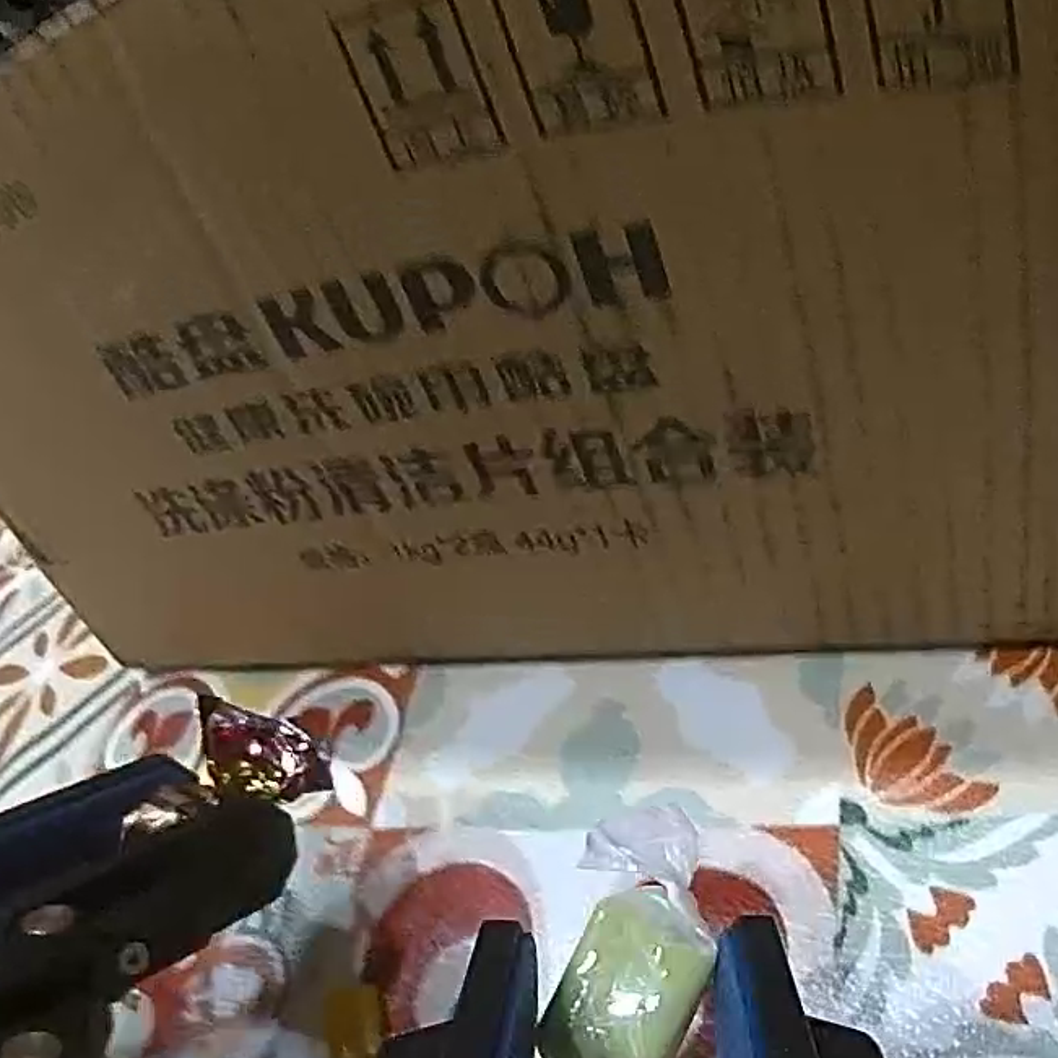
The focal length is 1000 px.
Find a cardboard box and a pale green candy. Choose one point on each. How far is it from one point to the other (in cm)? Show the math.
Cardboard box: pixel (595, 221), depth: about 12.3 cm
Pale green candy: pixel (641, 962), depth: about 12.2 cm
Gap in the image plane: about 9.6 cm
Depth gap = 12.3 - 12.2 = 0.1 cm
Straight-line distance = sqrt(gap in the image plane^2 + depth gap^2) = sqrt(9.6^2 + 0.1^2) = 9.6 cm
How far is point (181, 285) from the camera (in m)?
0.140
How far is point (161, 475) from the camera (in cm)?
17.8
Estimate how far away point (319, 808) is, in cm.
20.2
